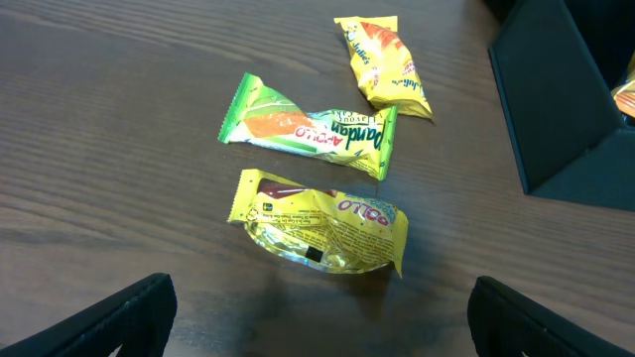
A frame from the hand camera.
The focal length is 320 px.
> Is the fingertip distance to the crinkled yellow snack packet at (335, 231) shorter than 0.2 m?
Yes
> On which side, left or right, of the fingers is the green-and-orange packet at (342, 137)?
right
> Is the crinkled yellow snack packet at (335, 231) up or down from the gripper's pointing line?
Down
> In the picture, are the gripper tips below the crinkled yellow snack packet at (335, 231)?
Yes
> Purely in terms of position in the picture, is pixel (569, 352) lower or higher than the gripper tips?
Lower
